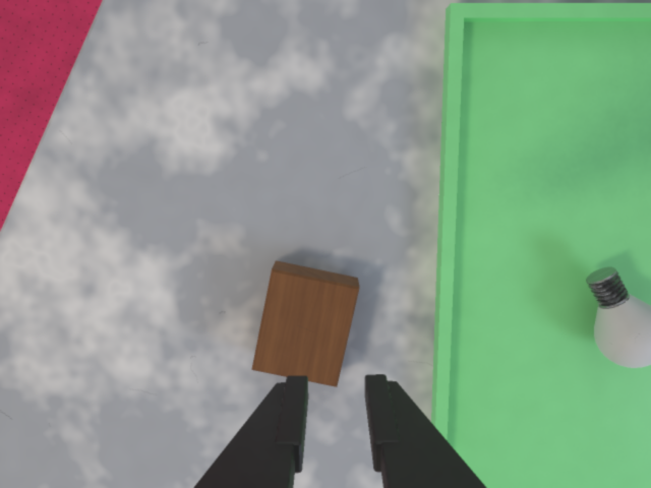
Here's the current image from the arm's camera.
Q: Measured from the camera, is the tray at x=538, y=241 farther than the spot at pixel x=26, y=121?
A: no
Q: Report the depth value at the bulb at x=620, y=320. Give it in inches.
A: 10 inches
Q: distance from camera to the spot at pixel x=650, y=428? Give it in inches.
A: 11 inches
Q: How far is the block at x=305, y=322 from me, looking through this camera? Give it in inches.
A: 10 inches
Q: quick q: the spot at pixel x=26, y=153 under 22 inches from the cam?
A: no
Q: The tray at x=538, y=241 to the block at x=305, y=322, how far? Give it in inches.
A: 5 inches
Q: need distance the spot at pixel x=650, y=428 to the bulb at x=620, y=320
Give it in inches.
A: 3 inches
